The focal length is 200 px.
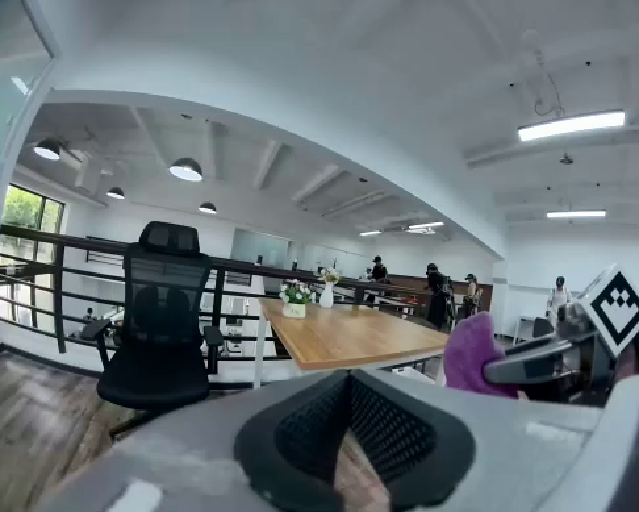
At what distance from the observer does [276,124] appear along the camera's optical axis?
4.965 feet

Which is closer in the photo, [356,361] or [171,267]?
[356,361]

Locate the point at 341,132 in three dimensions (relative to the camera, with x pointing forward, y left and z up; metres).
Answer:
(1.795, -0.193, 1.233)

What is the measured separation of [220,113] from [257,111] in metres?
0.302

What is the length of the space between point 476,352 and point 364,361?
0.521m

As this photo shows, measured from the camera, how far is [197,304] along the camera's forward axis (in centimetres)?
108.5

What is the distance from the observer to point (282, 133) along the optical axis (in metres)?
1.588

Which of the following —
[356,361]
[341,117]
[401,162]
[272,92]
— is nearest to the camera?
[356,361]

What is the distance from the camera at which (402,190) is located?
7.054 ft

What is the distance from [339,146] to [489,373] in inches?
79.12

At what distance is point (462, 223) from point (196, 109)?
12.019 ft

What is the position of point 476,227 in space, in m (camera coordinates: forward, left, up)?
(2.985, -2.866, 0.574)

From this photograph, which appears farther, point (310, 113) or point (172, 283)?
point (310, 113)

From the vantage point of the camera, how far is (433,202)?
2.380 meters

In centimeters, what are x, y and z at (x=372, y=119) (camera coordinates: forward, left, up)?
(200.7, -58.2, 160.3)

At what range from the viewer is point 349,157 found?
1.808 m

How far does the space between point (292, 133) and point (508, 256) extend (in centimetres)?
559.6

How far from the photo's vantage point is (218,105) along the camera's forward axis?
1317mm

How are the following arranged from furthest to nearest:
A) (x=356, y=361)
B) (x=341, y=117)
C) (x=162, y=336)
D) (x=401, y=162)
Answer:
(x=401, y=162) > (x=341, y=117) > (x=162, y=336) > (x=356, y=361)

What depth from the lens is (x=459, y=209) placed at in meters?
2.712

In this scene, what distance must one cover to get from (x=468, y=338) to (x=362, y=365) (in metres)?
0.521

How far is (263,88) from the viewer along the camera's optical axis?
4.858ft

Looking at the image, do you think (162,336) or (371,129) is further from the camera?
(371,129)
